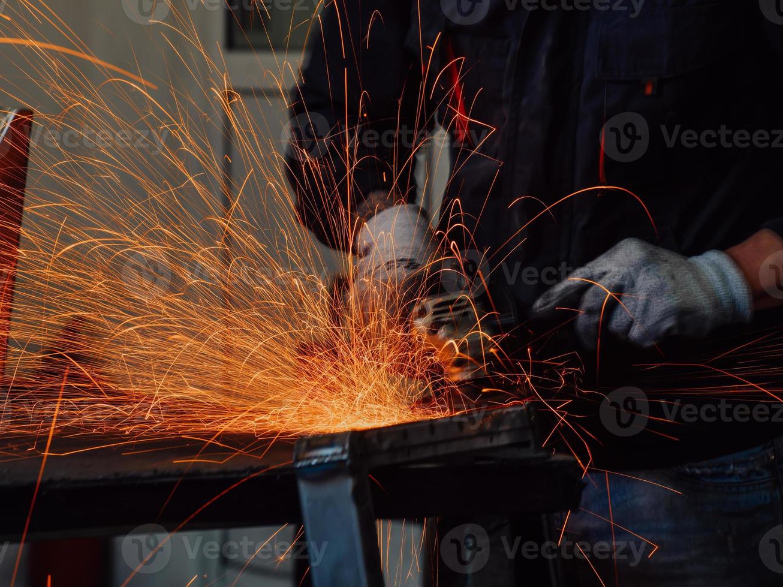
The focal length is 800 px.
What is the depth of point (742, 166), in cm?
79.8
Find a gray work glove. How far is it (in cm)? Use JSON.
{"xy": [653, 294], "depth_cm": 72.6}
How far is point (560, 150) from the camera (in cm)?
84.0
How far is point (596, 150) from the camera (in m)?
0.816
